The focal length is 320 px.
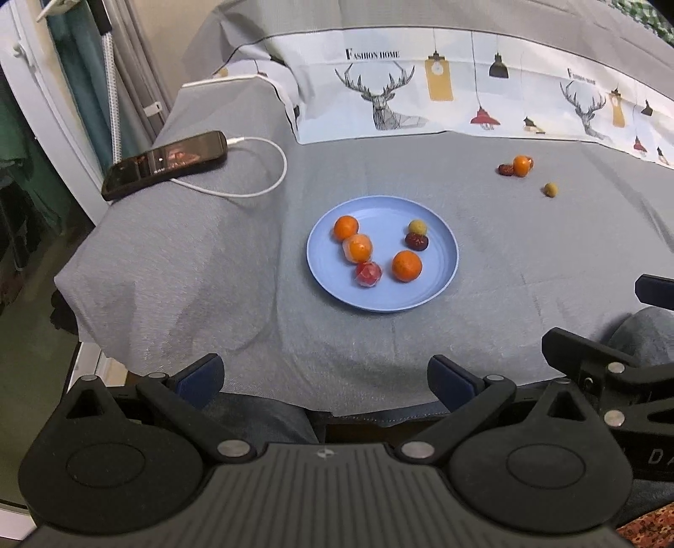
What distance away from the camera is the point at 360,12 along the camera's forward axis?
519 millimetres

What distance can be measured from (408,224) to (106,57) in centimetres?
75.3

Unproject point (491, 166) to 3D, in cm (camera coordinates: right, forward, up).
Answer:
(31.6, 51.9, 22.1)

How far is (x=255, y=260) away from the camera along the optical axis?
0.340m

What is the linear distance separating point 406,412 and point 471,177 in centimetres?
41.4

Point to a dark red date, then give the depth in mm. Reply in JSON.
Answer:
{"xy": [417, 241], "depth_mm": 404}

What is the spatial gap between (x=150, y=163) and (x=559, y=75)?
3.099 feet

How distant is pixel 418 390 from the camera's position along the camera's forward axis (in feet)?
1.064

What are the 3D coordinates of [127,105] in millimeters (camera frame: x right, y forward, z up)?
(-574, 651, 500)

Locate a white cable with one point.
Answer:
(272, 187)

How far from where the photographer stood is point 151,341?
221mm

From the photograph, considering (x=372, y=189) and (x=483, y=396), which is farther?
(x=372, y=189)

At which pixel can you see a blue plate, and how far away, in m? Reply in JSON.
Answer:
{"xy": [419, 299], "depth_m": 0.367}

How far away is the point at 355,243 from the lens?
0.388 meters

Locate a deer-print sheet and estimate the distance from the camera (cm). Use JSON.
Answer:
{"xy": [421, 93], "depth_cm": 62.0}

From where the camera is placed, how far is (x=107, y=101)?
565 millimetres

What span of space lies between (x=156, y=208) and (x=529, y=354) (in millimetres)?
453

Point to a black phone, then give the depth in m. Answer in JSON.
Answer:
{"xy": [169, 162], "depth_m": 0.316}

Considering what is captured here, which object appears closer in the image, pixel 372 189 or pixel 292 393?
pixel 292 393

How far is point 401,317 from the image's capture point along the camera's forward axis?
365 millimetres

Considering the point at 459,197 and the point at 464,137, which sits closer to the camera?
the point at 459,197

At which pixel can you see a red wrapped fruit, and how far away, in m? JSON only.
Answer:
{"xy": [369, 274], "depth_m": 0.374}

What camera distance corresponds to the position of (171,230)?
27.5 cm
